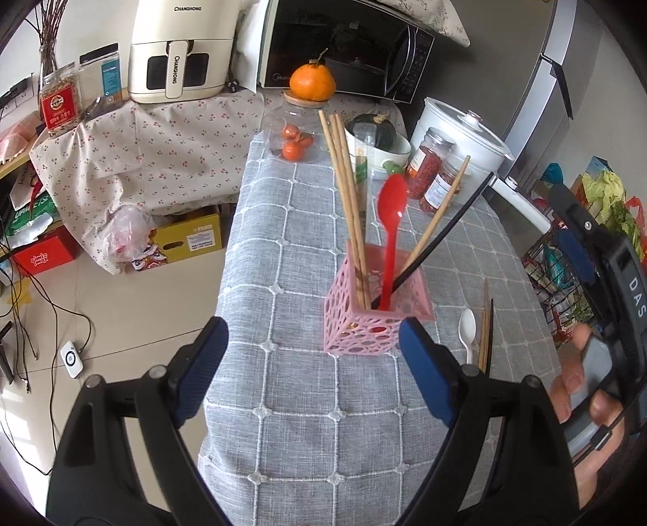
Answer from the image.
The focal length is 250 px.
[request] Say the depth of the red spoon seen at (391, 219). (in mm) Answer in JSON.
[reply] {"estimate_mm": 189}
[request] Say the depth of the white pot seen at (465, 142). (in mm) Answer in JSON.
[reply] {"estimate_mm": 372}
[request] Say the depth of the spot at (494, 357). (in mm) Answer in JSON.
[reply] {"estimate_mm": 270}
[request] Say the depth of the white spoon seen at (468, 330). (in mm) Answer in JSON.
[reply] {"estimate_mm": 289}
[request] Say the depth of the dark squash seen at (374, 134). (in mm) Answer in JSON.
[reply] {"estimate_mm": 417}
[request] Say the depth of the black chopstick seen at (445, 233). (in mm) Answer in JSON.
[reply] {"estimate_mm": 207}
